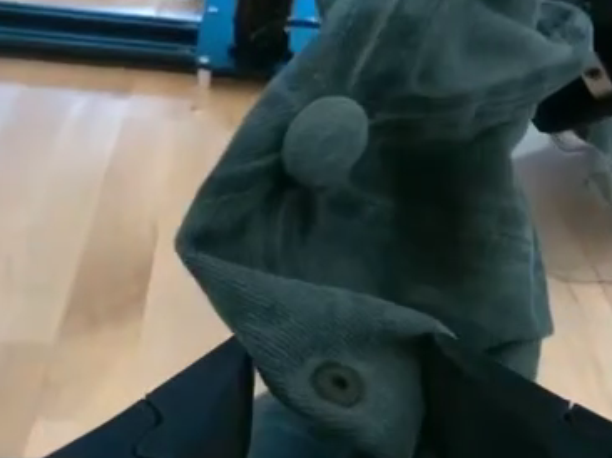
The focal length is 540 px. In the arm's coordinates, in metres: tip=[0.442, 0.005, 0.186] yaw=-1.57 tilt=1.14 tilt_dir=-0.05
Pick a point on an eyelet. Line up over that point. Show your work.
Eyelet: pixel (335, 381)
Spot straight below the gripper: (342, 358)
Offset right in the picture: about -0.004 m
Offset up in the picture: about -0.011 m
Picture right, in the arm's axes = (cos(yaw), sin(yaw)) = (cos(-1.57), sin(-1.57)) = (0.001, -1.000)
Picture up, in the arm's axes = (-sin(yaw), cos(yaw)) = (1.000, 0.001)
Move = offset right * picture right + offset up * picture up = -0.004 * (0.001, -1.000) + (-0.011) * (1.000, 0.001) = (-0.011, 0.004) m
Goal = tip + move = (0.442, 0.005) + (-0.011, 0.004) = (0.431, 0.009) m
Length of the move = sqrt((-0.011)^2 + 0.004^2) = 0.012 m
Lined up before the move (within 0.02 m)? 0.012 < 0.02, so yes
